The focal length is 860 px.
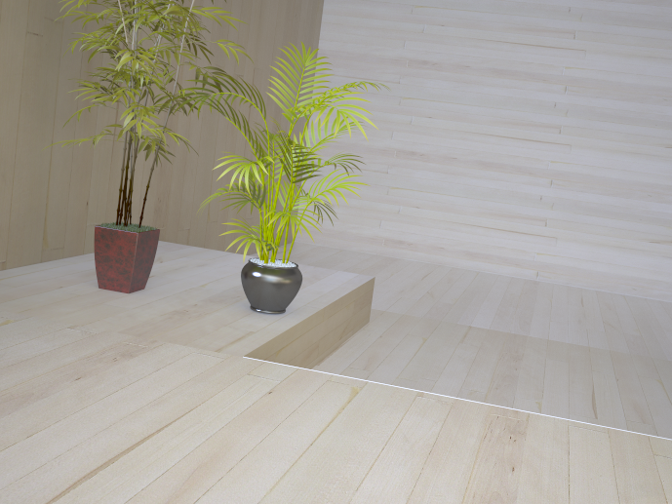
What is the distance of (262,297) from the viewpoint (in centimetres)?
355

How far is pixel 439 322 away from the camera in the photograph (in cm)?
518

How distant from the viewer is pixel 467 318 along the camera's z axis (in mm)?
5409

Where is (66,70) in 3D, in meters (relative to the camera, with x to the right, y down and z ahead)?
(-1.25, -0.84, 4.04)

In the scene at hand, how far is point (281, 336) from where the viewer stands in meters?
3.32

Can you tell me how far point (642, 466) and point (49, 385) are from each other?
1.63 m

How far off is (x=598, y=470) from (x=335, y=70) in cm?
592

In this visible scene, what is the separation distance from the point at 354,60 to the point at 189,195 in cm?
270

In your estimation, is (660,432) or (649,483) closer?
(649,483)

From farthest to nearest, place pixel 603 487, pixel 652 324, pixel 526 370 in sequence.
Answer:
pixel 652 324, pixel 526 370, pixel 603 487

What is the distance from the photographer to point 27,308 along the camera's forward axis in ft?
10.5

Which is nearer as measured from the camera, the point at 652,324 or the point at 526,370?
the point at 526,370

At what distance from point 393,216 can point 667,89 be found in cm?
255

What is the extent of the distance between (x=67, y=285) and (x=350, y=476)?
6.79ft

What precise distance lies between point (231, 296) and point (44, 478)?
2.06m

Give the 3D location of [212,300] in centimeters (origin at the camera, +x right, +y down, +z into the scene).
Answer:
(-53, 21, 374)

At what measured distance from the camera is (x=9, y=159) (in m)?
3.74

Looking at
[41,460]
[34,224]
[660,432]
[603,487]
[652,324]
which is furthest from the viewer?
[652,324]

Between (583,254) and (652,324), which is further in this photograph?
(583,254)

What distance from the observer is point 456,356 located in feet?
14.4

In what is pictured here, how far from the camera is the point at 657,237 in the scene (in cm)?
713

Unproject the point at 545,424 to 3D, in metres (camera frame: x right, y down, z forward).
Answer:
(0.63, 0.52, 2.59)

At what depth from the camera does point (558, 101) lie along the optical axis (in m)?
7.23
